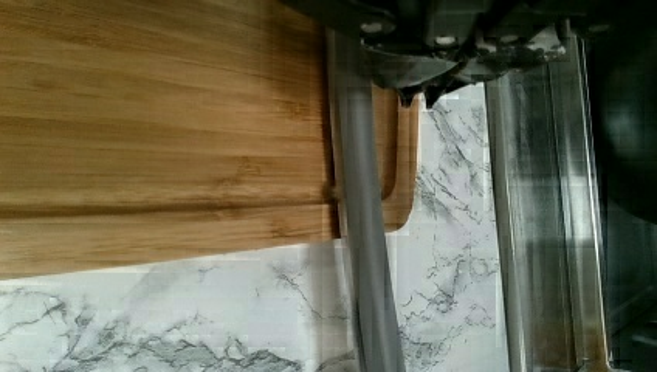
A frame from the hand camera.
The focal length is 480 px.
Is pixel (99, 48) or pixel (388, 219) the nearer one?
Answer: Pixel (99, 48)
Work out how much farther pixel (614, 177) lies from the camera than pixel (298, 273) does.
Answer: 11.1 cm
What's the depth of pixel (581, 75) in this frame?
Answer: 30.5 cm
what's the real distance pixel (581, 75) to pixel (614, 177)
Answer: 7.0 cm
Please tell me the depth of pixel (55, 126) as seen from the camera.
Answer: 12.8 cm
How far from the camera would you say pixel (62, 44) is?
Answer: 13.0 cm
